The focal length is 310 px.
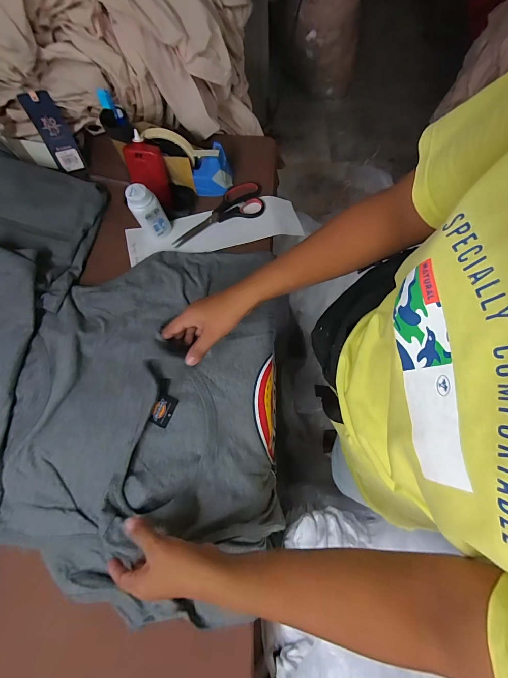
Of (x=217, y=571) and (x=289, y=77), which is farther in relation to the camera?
(x=289, y=77)

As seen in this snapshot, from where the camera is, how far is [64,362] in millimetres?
490

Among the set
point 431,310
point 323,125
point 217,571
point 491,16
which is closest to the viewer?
point 431,310

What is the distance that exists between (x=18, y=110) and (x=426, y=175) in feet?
2.139

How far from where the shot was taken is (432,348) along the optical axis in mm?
212

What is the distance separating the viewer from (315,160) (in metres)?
1.491

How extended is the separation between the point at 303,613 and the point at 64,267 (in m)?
0.570

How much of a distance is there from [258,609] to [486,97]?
1.611 feet

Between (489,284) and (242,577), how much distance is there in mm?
338

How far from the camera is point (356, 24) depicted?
4.129 feet

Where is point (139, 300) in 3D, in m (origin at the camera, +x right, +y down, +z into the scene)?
(-0.185, -0.065, 0.516)

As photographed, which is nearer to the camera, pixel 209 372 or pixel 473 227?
pixel 473 227

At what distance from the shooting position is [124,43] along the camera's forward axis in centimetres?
43.8

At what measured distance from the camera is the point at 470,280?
7.56 inches

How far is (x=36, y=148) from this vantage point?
56.6 centimetres

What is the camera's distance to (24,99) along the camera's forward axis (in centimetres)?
49.3

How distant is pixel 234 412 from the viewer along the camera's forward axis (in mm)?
466

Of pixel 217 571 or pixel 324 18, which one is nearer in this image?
pixel 217 571

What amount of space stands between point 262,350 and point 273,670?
0.498 metres

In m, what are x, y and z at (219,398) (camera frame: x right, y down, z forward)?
(-0.048, 0.086, 0.471)

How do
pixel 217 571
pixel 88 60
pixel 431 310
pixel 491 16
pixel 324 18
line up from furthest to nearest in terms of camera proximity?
pixel 324 18, pixel 491 16, pixel 88 60, pixel 217 571, pixel 431 310

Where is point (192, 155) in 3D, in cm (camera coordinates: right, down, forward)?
(-10.1, -30.9, 50.8)

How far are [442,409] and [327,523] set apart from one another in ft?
1.513
